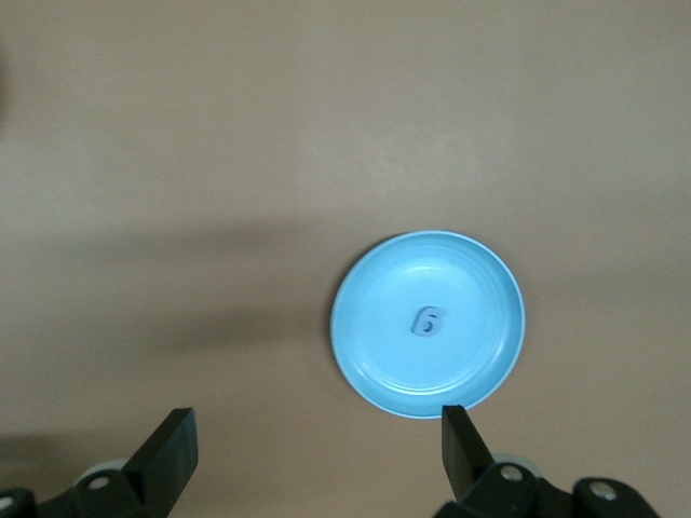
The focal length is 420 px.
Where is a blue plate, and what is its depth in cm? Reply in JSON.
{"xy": [428, 317], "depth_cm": 43.5}
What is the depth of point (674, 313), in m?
0.46
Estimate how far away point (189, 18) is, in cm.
39.5
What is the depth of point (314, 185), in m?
0.42
